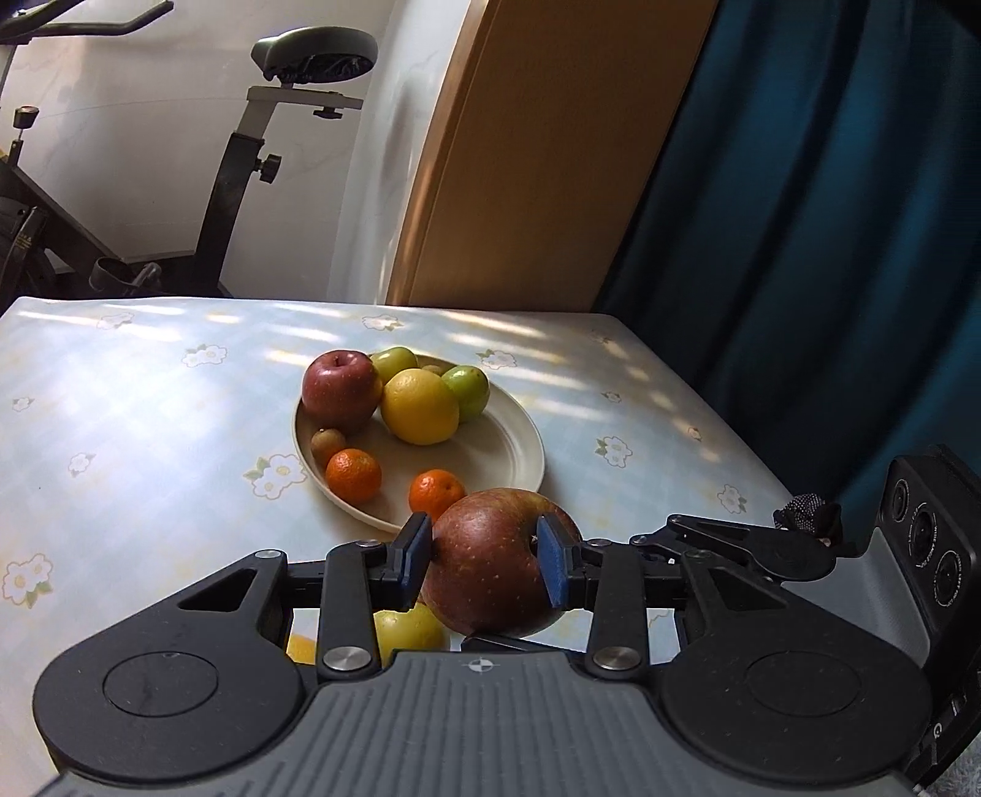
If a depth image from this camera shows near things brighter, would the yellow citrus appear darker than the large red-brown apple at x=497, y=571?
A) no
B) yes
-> B
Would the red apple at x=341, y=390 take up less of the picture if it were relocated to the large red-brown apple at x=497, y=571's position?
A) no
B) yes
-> A
